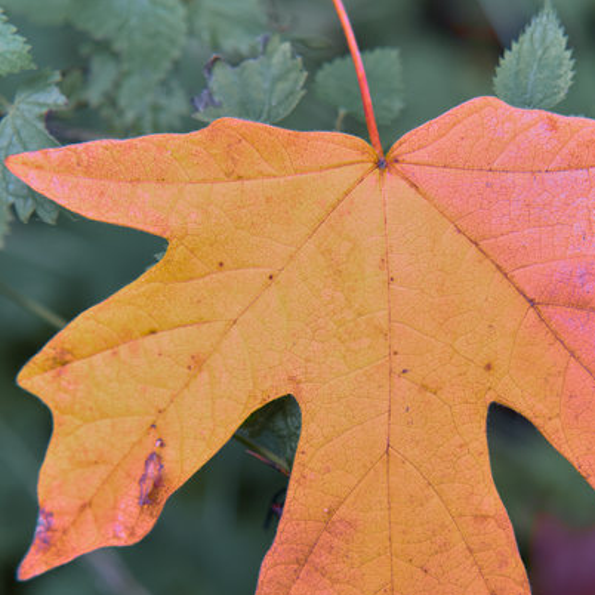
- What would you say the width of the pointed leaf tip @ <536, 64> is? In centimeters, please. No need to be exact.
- 2 centimeters
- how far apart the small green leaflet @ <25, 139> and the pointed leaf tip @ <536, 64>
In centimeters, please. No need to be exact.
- 14 centimeters
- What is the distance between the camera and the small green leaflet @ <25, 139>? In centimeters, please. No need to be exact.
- 25 centimeters
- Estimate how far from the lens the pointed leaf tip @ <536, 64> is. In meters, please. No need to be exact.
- 0.24 meters
